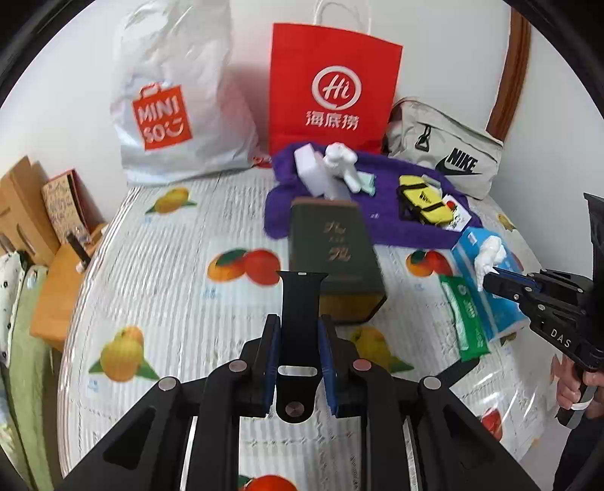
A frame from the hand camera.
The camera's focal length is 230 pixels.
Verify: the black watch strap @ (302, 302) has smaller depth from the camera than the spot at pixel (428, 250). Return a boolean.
True
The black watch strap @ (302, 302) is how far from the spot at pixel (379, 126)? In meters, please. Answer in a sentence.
The distance of the spot at pixel (379, 126) from the black watch strap @ (302, 302) is about 0.402 m.
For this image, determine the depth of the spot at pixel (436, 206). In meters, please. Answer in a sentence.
In camera coordinates, the spot at pixel (436, 206) has a depth of 0.317 m.
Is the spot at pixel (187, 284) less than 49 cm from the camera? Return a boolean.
True
